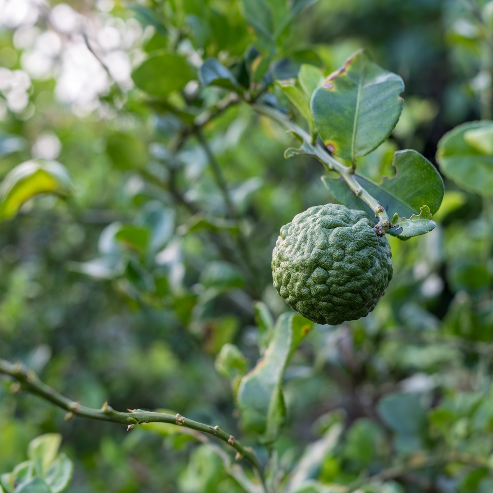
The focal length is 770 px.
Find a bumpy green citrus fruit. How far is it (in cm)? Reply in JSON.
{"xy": [331, 264], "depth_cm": 34.6}
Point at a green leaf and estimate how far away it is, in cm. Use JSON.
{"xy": [270, 379], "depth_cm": 44.1}
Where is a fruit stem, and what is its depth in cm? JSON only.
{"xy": [330, 165], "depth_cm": 37.8}
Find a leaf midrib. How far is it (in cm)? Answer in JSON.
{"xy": [356, 114], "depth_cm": 38.3}
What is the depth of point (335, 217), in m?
0.351
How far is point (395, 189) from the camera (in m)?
0.377
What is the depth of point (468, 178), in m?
0.472
